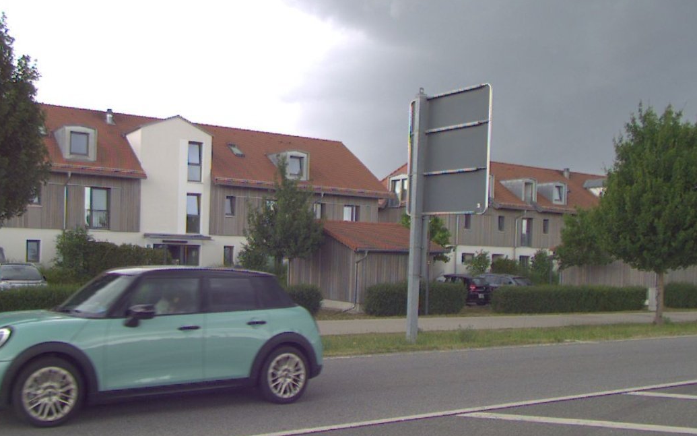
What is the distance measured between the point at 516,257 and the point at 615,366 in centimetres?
4612

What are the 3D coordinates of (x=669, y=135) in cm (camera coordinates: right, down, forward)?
(1131, -280, 2636)

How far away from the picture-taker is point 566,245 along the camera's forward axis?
4009cm

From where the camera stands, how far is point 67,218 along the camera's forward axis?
108 ft

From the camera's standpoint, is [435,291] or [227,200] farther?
[227,200]

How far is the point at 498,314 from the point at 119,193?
20.6 metres

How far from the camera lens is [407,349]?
38.8 feet

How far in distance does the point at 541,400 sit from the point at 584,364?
10.6 feet

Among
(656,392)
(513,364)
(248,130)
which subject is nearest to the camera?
(656,392)

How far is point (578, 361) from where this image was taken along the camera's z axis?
1105cm

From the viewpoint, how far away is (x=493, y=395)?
25.7 feet

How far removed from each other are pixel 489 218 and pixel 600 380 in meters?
44.8

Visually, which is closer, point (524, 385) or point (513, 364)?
point (524, 385)

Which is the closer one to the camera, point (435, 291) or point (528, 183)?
point (435, 291)

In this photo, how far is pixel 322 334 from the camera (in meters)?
7.60

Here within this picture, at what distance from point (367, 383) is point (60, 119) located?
29970 millimetres

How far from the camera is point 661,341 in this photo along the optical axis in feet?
48.1

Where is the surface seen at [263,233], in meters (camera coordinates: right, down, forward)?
(-3.60, 0.63, 27.87)

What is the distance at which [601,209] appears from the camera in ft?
84.2

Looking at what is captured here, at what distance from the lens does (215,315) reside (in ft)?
22.0

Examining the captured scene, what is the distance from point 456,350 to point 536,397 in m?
4.07

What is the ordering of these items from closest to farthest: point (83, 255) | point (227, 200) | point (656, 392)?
point (656, 392) < point (83, 255) < point (227, 200)

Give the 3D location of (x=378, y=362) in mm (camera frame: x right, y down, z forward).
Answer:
(429, 2099, 10087)
